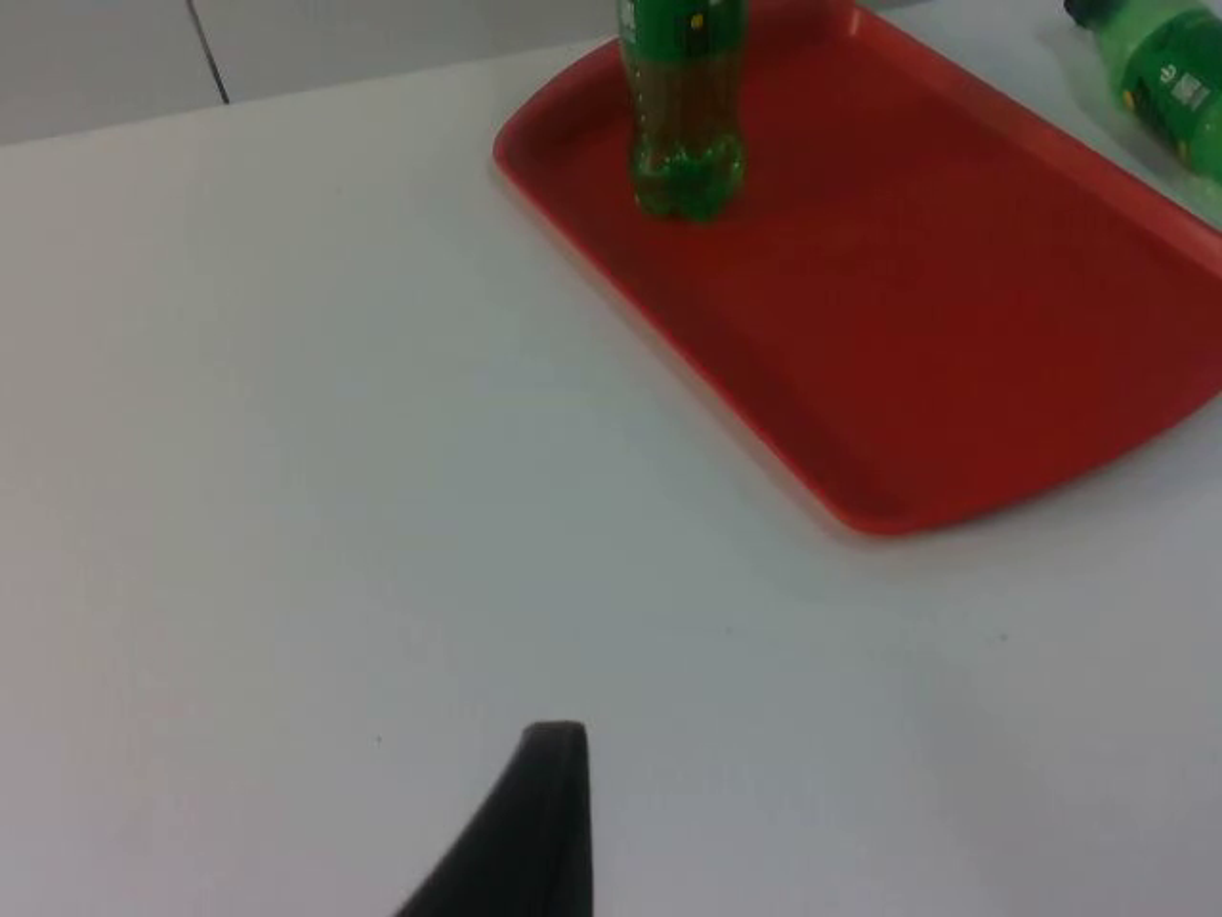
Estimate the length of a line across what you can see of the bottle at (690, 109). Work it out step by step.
True size: about 5.0 cm
Endpoints: (634, 109), (736, 109)
Size in pixels = 736 - 634 = 102 px
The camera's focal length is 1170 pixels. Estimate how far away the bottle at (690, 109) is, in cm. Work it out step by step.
Distance = focal length * true size / size in pixels = 1170 * 5.0 / 102 = 57.4 cm
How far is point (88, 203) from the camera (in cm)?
65.9
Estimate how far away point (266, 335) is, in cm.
58.2
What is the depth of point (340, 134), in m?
0.688
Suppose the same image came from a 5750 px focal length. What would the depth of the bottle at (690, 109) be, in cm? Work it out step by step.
Distance = focal length * true size / size in pixels = 5750 * 5.0 / 102 = 281.9 cm
